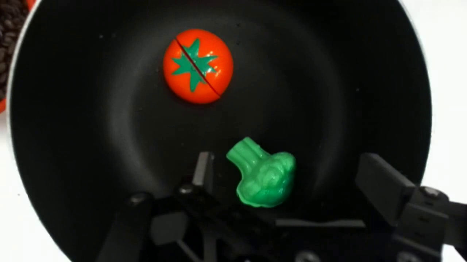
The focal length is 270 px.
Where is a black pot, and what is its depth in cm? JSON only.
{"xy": [325, 98], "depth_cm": 23.0}
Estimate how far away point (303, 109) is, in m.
0.244
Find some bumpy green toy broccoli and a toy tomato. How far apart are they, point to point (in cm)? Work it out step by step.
Bumpy green toy broccoli: at (265, 186), depth ≈ 21.2 cm
Toy tomato: at (198, 62), depth ≈ 21.4 cm
Gap across the image ≈ 11.3 cm
Depth gap = 21.4 − 21.2 = 0.2 cm
Straight-line distance = √(gap across the image² + depth gap²) = √(11.3² + 0.2²) = 11.3 cm
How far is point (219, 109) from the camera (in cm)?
25.4
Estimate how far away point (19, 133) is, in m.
0.145
